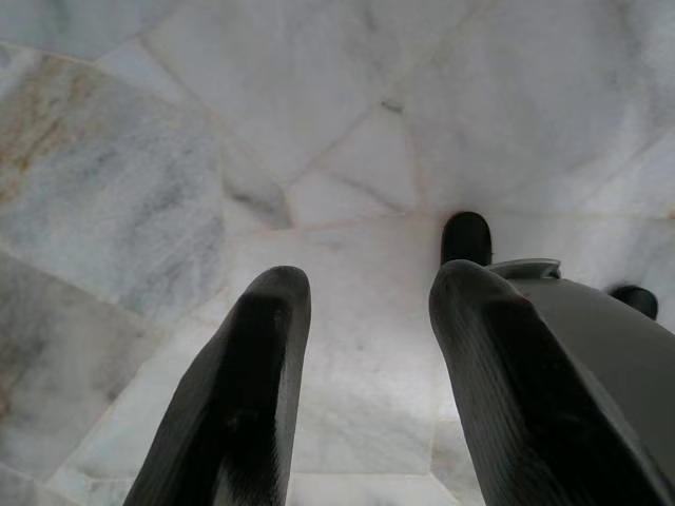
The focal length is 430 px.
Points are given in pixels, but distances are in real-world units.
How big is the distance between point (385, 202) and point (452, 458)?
41.5 cm

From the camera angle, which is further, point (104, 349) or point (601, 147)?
point (104, 349)

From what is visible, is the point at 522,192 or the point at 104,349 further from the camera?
the point at 104,349

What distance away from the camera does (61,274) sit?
68.7cm

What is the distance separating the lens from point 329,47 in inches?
24.60

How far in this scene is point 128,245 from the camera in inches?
26.61

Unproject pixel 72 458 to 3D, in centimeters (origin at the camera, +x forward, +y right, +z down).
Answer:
(72.5, -45.5, 35.1)

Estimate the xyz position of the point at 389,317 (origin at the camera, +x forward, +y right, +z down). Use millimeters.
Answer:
(654, 75, 101)

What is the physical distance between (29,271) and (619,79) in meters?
0.945

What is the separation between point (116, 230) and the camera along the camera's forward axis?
67.5cm

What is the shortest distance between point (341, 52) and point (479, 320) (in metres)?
0.629

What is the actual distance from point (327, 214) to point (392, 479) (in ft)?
1.422

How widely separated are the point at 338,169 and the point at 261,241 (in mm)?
160

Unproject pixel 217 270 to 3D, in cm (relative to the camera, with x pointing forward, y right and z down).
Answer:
(66.6, -19.0, 2.9)

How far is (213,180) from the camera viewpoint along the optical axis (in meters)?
0.655

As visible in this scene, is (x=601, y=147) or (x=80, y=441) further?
(x=80, y=441)

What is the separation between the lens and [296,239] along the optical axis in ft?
2.136

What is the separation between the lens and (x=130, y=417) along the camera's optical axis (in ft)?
2.312

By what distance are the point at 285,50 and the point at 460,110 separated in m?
0.270

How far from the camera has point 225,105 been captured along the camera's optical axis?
64.2 centimetres

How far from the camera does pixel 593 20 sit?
603mm
